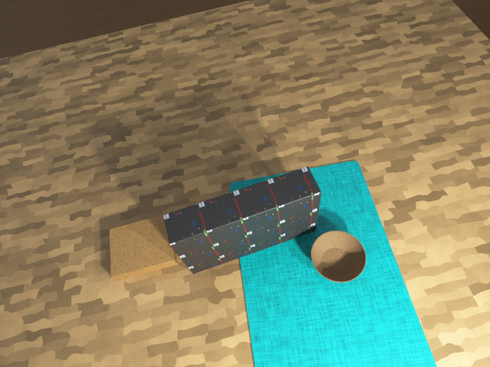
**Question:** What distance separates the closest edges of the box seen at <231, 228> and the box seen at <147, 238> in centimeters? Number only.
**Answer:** 2.3

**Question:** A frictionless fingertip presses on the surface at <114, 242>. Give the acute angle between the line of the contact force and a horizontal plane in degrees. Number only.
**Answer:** 90

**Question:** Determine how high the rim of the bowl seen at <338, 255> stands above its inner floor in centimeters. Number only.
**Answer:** 3.4

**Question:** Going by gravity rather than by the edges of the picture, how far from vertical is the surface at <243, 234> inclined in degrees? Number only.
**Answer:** 0

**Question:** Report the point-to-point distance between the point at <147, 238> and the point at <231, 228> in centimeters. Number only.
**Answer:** 21.8

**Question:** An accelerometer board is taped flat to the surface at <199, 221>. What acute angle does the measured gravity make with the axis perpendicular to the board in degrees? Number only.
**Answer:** 0

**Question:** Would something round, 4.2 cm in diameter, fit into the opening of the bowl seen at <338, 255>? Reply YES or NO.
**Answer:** YES

